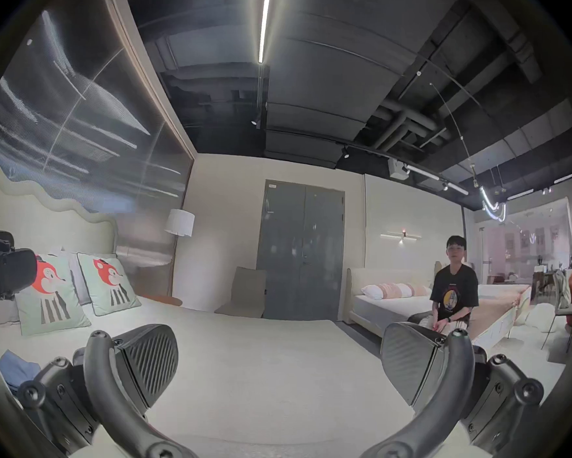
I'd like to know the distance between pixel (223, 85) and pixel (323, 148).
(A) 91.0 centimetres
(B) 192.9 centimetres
(B) 192.9 centimetres
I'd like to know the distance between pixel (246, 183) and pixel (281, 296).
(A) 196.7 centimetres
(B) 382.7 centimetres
(A) 196.7 centimetres
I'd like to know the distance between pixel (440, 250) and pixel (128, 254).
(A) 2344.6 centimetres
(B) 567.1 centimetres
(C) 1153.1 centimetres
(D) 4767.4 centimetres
(B) 567.1 centimetres
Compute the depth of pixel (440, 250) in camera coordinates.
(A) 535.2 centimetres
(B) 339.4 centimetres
(B) 339.4 centimetres
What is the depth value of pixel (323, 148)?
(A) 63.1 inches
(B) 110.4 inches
(B) 110.4 inches
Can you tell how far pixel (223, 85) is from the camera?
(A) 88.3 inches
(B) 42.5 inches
(A) 88.3 inches
